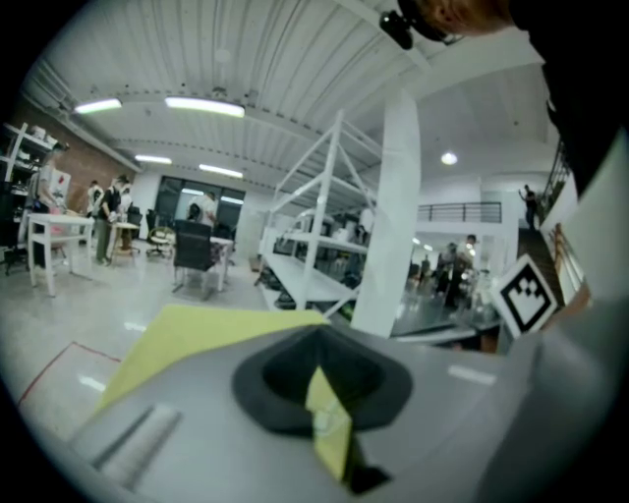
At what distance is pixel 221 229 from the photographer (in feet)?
12.108

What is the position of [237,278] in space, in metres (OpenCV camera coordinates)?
(-1.558, 0.521, 2.707)

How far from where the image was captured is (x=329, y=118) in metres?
1.767

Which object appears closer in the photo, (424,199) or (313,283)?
(313,283)

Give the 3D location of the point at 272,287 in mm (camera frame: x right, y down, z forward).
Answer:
(-636, 516, 2091)

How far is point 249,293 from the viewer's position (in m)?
2.158

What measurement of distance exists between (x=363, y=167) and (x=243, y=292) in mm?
2358

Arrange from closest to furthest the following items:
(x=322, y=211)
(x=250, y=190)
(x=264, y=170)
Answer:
(x=322, y=211)
(x=264, y=170)
(x=250, y=190)

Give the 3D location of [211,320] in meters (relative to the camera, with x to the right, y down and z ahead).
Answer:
(-0.343, 0.226, 0.403)

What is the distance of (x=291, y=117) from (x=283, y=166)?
1808 mm

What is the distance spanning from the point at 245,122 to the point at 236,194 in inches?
112.81

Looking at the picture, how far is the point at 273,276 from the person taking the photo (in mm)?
2211

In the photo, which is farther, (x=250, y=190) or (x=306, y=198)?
(x=250, y=190)

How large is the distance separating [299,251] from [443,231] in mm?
6190

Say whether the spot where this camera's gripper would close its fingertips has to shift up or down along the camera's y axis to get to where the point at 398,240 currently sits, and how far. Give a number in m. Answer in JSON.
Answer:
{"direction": "up", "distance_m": 0.134}

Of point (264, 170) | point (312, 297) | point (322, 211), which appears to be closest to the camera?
point (322, 211)

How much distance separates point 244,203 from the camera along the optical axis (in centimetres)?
471.1

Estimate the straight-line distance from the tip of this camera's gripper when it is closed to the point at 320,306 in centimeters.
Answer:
179.9

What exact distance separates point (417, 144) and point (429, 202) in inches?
251.02

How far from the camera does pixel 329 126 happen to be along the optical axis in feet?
6.351

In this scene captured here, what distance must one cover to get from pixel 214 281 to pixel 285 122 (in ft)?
9.501

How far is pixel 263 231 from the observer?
5166 millimetres

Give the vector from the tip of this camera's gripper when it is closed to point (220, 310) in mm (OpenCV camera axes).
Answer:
(-360, 164, 361)

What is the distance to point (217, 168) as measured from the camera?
3258 mm

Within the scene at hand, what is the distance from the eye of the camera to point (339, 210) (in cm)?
173.8

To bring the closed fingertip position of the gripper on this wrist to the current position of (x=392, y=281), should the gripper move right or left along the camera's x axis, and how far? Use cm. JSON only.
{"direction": "right", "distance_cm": 51.3}

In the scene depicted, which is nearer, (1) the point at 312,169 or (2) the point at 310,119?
(1) the point at 312,169
